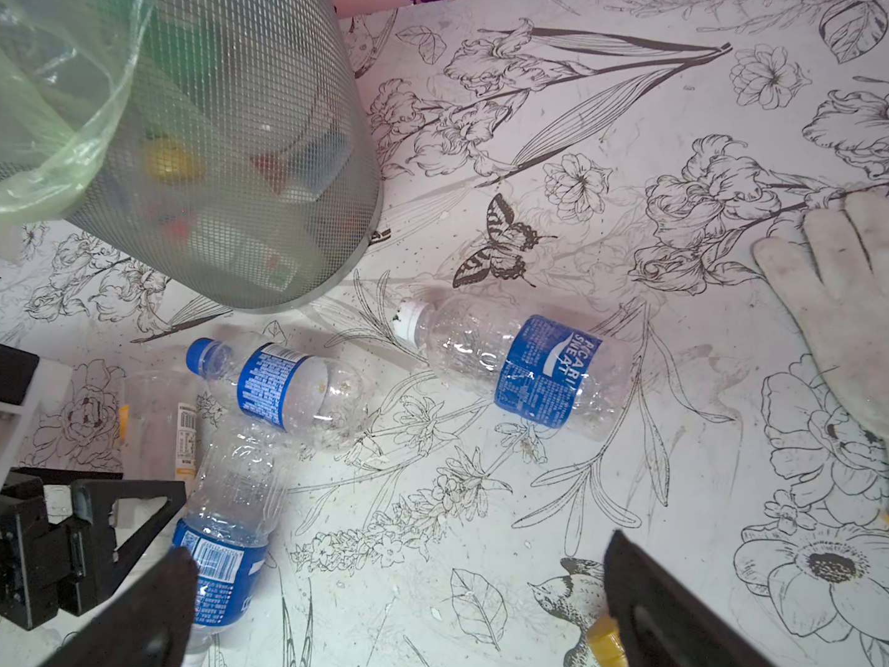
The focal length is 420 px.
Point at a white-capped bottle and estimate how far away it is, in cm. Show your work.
Position in the image: (230, 556)
Opposite edges: (173, 538), (261, 567)
Span in the image = sqrt((261 - 173)^2 + (567 - 538)^2) = 93 px
True span: about 6.2 cm
Depth = focal length * true span / span in the image = 420 * 6.2 / 93 = 28.0 cm
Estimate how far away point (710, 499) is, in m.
0.271
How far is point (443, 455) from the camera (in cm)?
31.6
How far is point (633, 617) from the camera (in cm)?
8.6
